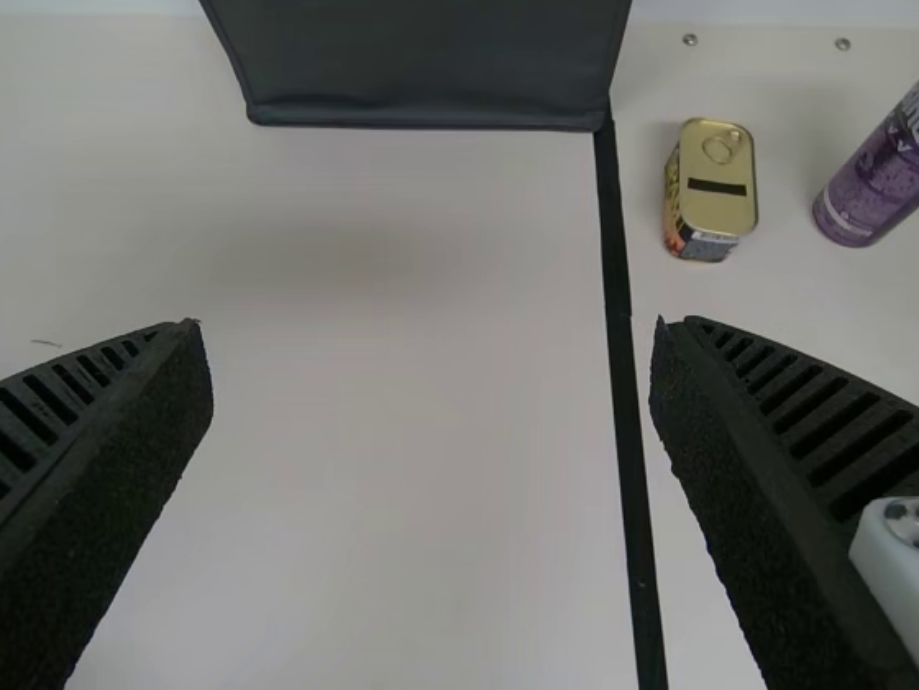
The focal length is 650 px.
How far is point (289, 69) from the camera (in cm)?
48.6
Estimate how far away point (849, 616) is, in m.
0.06
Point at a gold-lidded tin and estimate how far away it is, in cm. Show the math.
Location: (711, 171)
Edges: (711, 120), (711, 262)
Apparent size = 262 - 120 = 142 px
True size ≈ 10.7 cm
Depth = focal length × true size / apparent size = 650 × 10.7 / 142 = 49.0 cm
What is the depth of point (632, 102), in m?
0.55
